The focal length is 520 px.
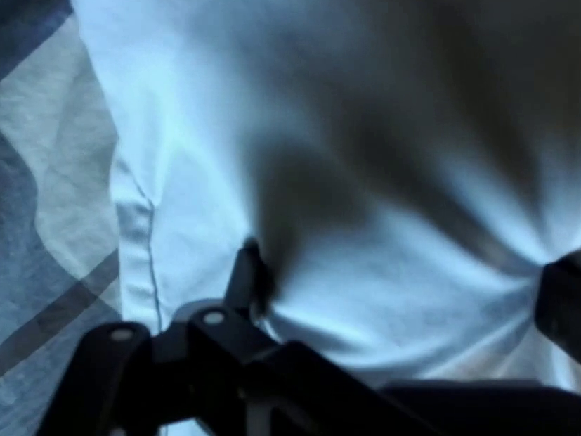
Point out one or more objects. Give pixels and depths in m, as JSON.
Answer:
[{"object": "white pillow", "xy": [354, 133], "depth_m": 0.130}, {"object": "stitched hem", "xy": [151, 261], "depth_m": 0.163}]

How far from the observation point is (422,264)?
14.0 cm

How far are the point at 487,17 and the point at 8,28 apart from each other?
0.490ft

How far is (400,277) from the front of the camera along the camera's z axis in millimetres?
141

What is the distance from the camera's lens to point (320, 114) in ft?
0.42

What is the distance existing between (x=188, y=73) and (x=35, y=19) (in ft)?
0.25

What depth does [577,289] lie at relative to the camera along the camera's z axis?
0.14m

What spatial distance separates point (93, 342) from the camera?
4.18 inches

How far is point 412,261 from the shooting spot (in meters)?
0.14

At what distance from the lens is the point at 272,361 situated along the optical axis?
0.305 ft

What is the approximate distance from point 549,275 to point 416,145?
0.06 m

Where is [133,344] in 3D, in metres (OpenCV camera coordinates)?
(-0.032, 0.025, 0.105)

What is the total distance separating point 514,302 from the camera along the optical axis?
14.4 cm

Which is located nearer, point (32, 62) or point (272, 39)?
point (272, 39)

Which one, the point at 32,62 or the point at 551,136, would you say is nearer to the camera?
the point at 551,136

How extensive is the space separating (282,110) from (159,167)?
0.04m

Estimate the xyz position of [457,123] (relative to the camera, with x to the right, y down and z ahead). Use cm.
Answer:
(4.1, -2.3, 12.6)

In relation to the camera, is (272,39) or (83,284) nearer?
(272,39)
